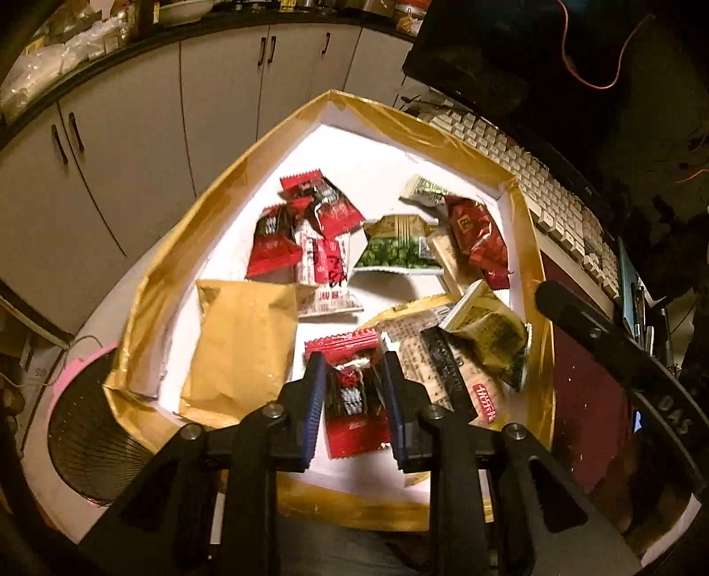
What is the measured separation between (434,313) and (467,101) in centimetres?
36.6

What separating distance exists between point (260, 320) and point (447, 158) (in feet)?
0.86

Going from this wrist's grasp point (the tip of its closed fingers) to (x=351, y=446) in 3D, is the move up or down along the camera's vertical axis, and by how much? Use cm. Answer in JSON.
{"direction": "down", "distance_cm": 4.0}

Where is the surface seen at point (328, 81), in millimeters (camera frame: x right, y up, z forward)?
(-129, 1164, 1169)

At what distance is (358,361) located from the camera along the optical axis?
13.1cm

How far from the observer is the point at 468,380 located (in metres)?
0.14

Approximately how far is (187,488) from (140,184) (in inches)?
37.94

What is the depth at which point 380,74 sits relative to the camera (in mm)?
1203

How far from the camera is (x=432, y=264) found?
0.516ft

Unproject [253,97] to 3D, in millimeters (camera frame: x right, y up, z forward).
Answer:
(-396, 782, 837)

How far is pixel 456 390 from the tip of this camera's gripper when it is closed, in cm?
6.0

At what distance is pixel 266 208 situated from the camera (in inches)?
6.88

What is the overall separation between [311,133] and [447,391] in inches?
10.06

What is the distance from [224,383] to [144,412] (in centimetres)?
4.5

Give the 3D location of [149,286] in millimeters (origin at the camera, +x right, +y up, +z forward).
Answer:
(-90, 3, 97)

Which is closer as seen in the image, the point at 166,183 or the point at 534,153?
the point at 534,153

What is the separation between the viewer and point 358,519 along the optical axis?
80 mm

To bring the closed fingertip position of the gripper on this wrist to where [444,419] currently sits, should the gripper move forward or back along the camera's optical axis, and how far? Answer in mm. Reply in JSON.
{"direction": "back", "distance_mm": 56}

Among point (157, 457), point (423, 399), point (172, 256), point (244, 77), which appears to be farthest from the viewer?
point (244, 77)

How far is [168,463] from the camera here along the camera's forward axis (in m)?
0.05

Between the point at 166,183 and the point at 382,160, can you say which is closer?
the point at 382,160

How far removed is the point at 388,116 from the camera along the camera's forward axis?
242 mm

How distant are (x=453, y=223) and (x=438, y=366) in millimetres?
115

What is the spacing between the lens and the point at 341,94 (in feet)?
0.75

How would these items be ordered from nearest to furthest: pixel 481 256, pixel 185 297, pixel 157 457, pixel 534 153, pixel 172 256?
pixel 157 457 → pixel 172 256 → pixel 185 297 → pixel 481 256 → pixel 534 153

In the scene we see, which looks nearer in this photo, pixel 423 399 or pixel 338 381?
pixel 423 399

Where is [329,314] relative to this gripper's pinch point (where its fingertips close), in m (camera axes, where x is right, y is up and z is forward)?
(-0.012, 0.023, 0.017)
